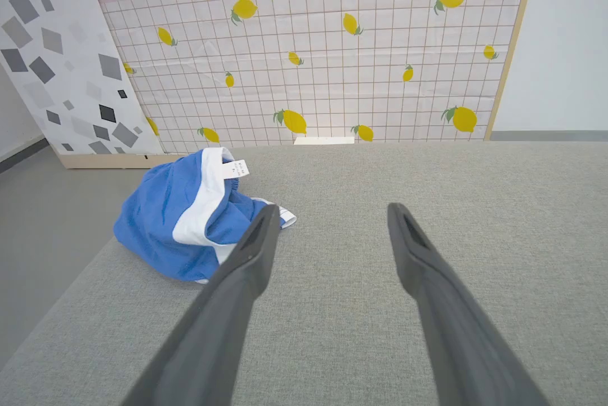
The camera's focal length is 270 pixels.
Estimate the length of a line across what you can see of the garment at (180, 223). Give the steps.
Actual size: about 14.2 cm
Edges: (149, 264), (232, 155)
Size in the image = sqrt((232 - 149)^2 + (264 - 155)^2) = 137 px
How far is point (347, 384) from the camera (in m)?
0.20
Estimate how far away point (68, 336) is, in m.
0.24
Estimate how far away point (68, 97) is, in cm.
102.9
